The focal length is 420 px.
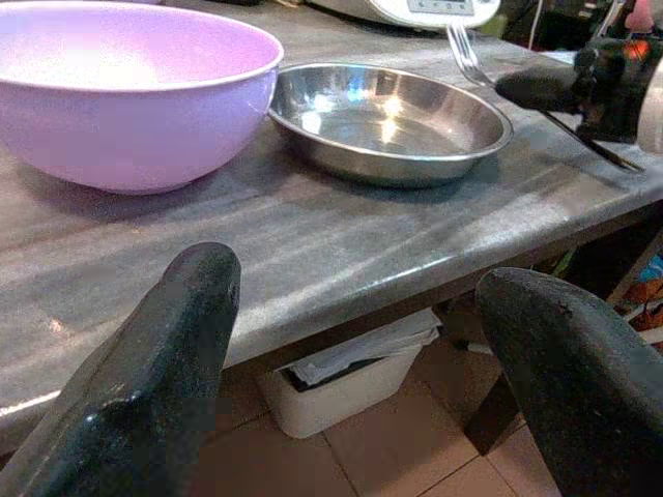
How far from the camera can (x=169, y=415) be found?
6.2 centimetres

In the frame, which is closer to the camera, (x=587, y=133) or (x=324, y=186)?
(x=324, y=186)

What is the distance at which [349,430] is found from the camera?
86.6 centimetres

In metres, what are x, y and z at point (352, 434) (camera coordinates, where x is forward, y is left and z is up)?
(0.861, -0.036, -0.384)

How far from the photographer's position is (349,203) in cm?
22.4

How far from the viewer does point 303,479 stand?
784 millimetres

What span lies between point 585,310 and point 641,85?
0.24m

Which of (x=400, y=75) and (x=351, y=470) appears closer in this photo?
(x=400, y=75)

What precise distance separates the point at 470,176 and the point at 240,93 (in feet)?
0.51

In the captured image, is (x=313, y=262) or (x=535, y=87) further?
(x=535, y=87)

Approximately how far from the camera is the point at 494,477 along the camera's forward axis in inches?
32.74

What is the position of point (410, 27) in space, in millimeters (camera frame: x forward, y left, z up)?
(580, -105, 306)

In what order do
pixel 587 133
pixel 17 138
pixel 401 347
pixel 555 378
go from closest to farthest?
pixel 555 378
pixel 17 138
pixel 587 133
pixel 401 347

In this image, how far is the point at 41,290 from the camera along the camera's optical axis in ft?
0.50

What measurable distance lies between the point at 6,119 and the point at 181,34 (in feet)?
0.39

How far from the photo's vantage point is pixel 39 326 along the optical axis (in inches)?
5.58

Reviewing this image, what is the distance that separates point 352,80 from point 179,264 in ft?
0.85

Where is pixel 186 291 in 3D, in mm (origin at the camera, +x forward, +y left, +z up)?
(75, 27, -8)

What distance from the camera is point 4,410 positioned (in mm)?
122

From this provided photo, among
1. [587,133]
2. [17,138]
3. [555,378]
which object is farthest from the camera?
[587,133]

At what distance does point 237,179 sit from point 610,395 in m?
0.20

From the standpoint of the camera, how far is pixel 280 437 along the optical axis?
2.752 ft
